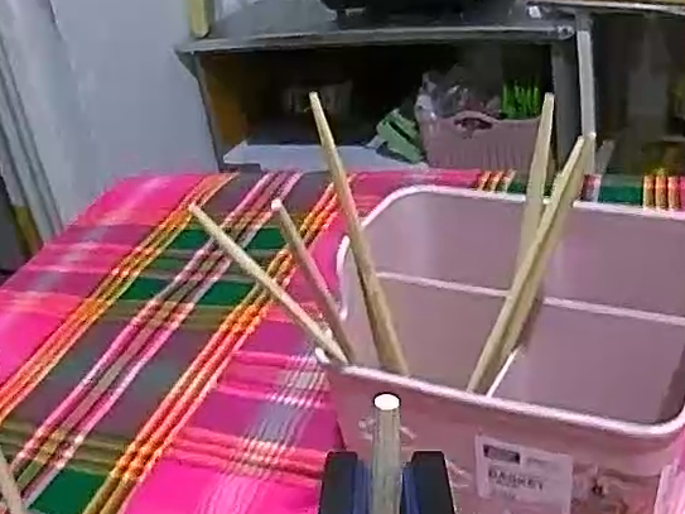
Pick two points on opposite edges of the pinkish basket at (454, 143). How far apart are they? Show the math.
Actual span ≈ 19.7 cm
Edge pixels: (420, 138), (532, 144)
Span in pixels = √((532 − 420)² + (144 − 138)²) = 112 px
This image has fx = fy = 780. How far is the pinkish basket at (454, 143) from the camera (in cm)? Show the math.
Distance from the camera = focal length × actual span ÷ span in pixels = 780 × 19.7 ÷ 112 = 137.2 cm
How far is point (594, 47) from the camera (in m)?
1.18
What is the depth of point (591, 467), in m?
0.26
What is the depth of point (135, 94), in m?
1.33
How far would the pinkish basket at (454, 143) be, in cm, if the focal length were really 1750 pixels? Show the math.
Distance from the camera = focal length × actual span ÷ span in pixels = 1750 × 19.7 ÷ 112 = 307.8 cm
